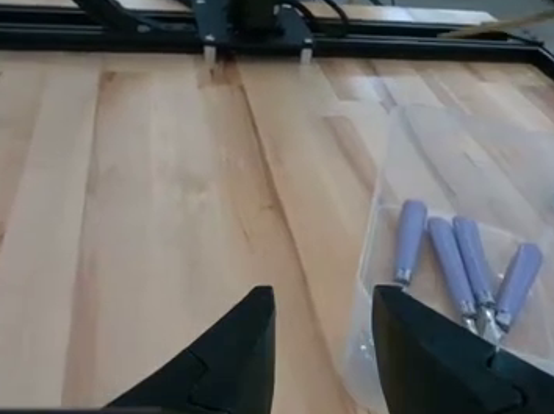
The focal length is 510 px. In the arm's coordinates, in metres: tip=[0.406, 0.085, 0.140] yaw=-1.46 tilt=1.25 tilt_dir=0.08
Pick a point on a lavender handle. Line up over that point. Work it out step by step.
Lavender handle: pixel (413, 208)
Where the gripper would land: below the picture
Offset right in the picture ≈ 0.099 m
Offset up in the picture ≈ 0.221 m
Picture right, in the arm's axes = (cos(yaw), sin(yaw)) = (cos(-1.46), sin(-1.46)) = (0.111, -0.994)
Picture up, in the arm's axes = (-sin(yaw), cos(yaw)) = (0.994, 0.111)
Move = offset right · picture right + offset up · picture up = 0.099 · (0.111, -0.994) + 0.221 · (0.994, 0.111) = (0.231, -0.074) m
Target = tip + move = (0.406, 0.085) + (0.231, -0.074) = (0.637, 0.011) m
Length of the move = √(0.231² + (-0.074)²) = 0.243 m
Already lined up (within 0.02 m)? 0.243 ≥ 0.02, so no
